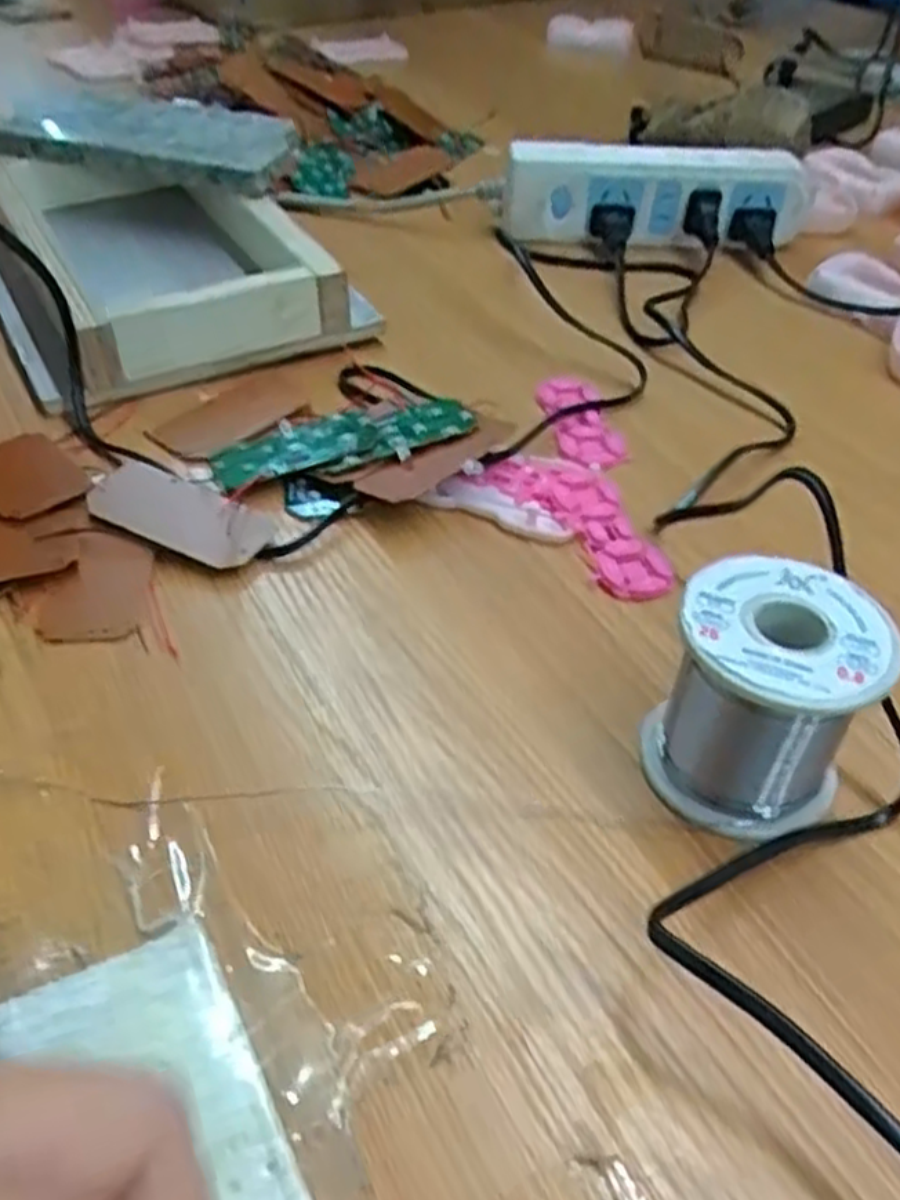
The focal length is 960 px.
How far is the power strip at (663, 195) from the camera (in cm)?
60.6
